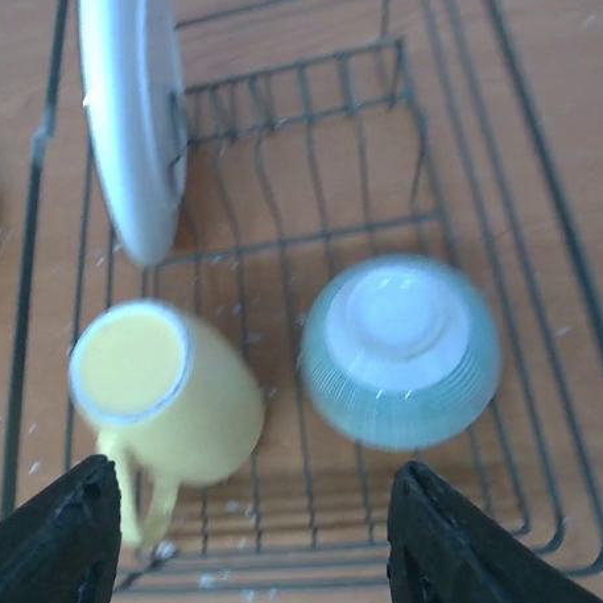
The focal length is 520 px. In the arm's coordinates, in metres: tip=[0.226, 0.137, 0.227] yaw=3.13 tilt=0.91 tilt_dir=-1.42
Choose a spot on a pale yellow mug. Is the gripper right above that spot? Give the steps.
Pale yellow mug: pixel (172, 401)
Spot straight below the gripper: (339, 510)
Offset right in the image ≈ -0.056 m
Offset up in the image ≈ 0.039 m
Image right, in the arm's axes = (cos(yaw), sin(yaw)) = (cos(3.13), sin(3.13)) = (-1.000, 0.012)
Image up, in the arm's axes = (-sin(yaw), cos(yaw)) = (-0.012, -1.000)
Move = offset right × image right + offset up × image up = -0.056 × (-1.000, 0.012) + 0.039 × (-0.012, -1.000) = (0.056, -0.040) m
Goal = tip + move = (0.226, 0.137) + (0.056, -0.040) = (0.282, 0.097) m
Distance to move = √(0.056² + (-0.040)²) = 0.069 m
Lined up (within 0.02 m)? 0.069 ≥ 0.02, so no
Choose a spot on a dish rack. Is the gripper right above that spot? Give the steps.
Dish rack: pixel (347, 141)
Spot straight below the gripper: (339, 510)
Offset right in the image ≈ 0.024 m
Offset up in the image ≈ 0.256 m
Image right, in the arm's axes = (cos(yaw), sin(yaw)) = (cos(3.13), sin(3.13)) = (-1.000, 0.012)
Image up, in the arm's axes = (-sin(yaw), cos(yaw)) = (-0.012, -1.000)
Move = offset right × image right + offset up × image up = 0.024 × (-1.000, 0.012) + 0.256 × (-0.012, -1.000) = (-0.027, -0.256) m
Goal = tip + move = (0.226, 0.137) + (-0.027, -0.256) = (0.199, -0.119) m
Distance to move = √((-0.027)² + (-0.256)²) = 0.257 m
Lined up (within 0.02 m)? 0.257 ≥ 0.02, so no
